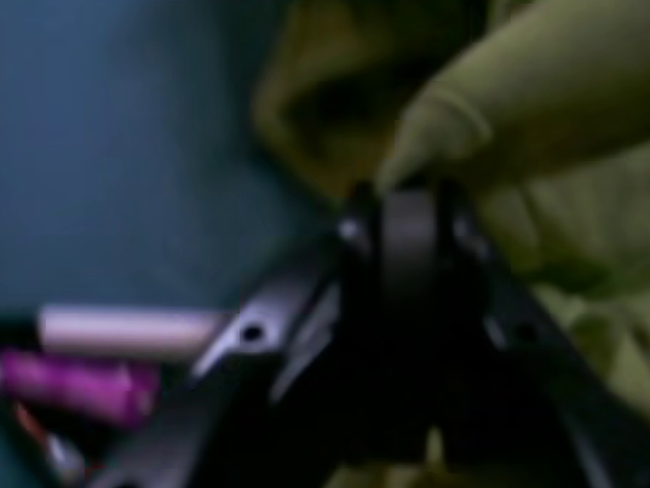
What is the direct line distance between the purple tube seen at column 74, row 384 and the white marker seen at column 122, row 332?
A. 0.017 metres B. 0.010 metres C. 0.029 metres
C.
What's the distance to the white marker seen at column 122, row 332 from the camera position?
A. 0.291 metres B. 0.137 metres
A.
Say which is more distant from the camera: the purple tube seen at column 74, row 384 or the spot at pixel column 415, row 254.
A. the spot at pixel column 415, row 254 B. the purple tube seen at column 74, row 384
B.
